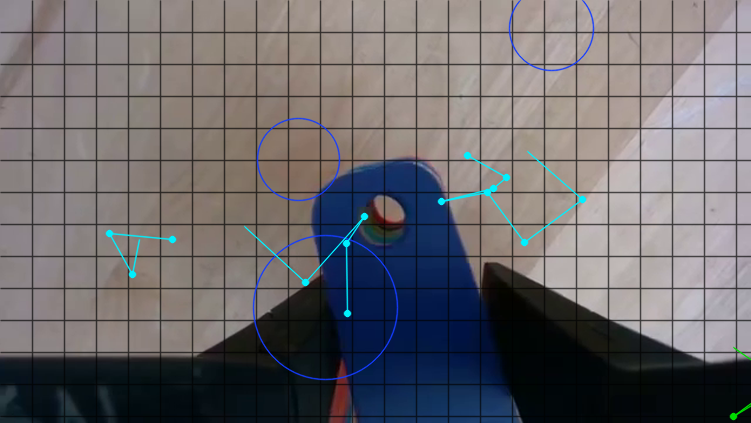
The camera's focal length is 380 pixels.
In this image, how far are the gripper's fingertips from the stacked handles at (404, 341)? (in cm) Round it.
3cm

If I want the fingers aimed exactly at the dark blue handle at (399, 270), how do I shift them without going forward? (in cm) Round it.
1cm to the left, then 2cm up

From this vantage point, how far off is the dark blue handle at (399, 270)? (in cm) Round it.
8cm

